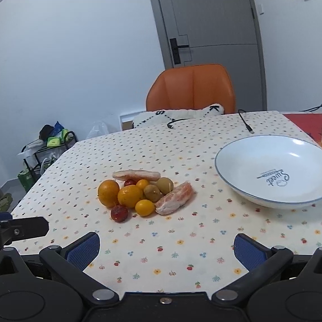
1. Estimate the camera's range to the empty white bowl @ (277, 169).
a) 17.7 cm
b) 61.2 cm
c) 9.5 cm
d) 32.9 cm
d
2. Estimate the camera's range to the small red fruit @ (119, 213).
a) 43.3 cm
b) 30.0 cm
b
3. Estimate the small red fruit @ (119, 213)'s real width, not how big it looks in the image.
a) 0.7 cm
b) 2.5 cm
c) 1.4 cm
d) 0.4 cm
b
